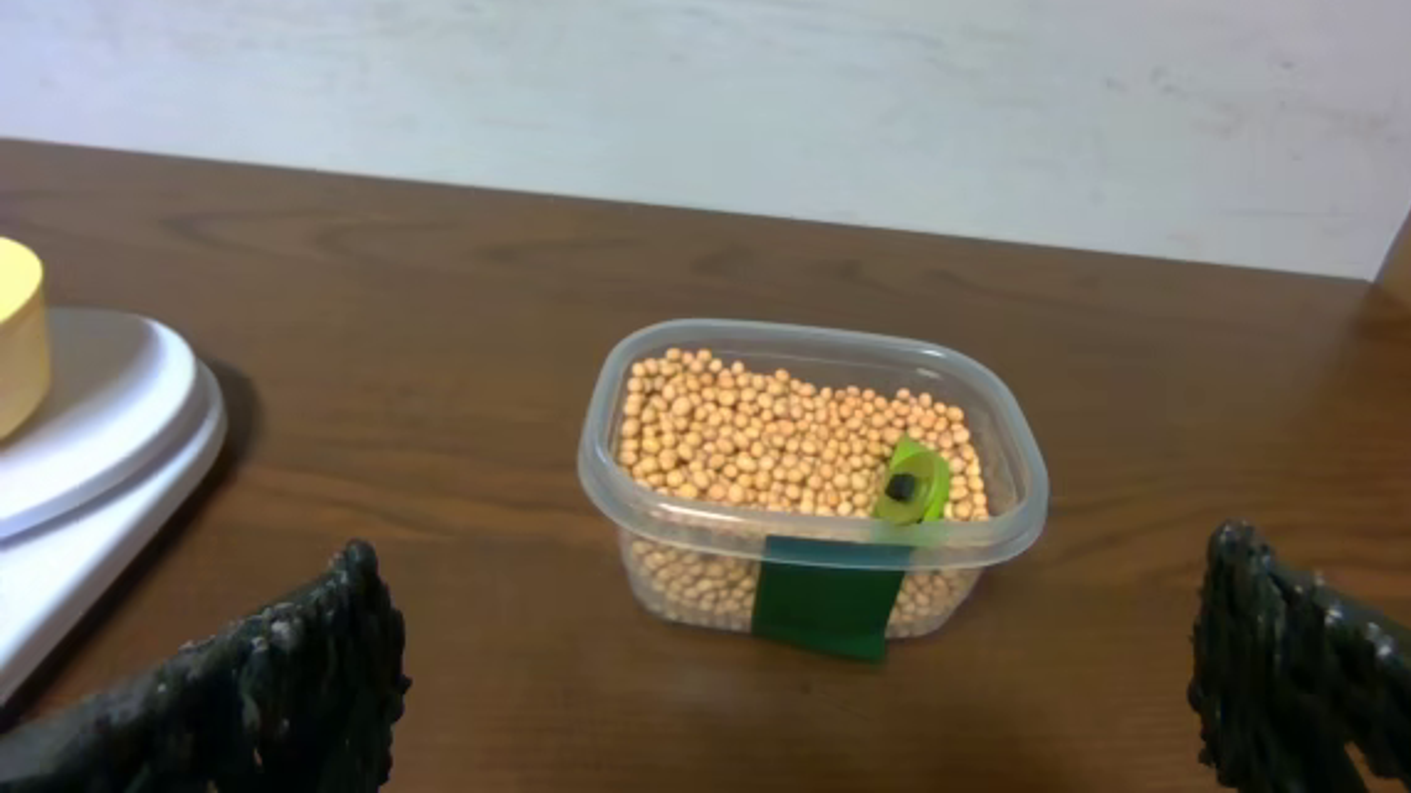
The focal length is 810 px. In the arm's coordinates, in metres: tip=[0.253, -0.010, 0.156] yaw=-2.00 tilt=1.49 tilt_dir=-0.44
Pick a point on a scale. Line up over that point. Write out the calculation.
Scale: pixel (107, 458)
Where the gripper would land: below the image
Offset right in the image ≈ -0.223 m
Offset up in the image ≈ 0.152 m
Image right, in the arm's axes = (cos(yaw), sin(yaw)) = (cos(-2.00), sin(-2.00)) = (-0.416, -0.909)
Image up, in the arm's axes = (-sin(yaw), cos(yaw)) = (0.909, -0.416)
Move = offset right × image right + offset up × image up = -0.223 × (-0.416, -0.909) + 0.152 × (0.909, -0.416) = (0.231, 0.139) m
Target = tip + move = (0.253, -0.010) + (0.231, 0.139) = (0.484, 0.129) m
Distance to move = √(0.231² + 0.139²) = 0.270 m
Lined up before moving (within 0.02 m)? 0.270 ≥ 0.02, so no
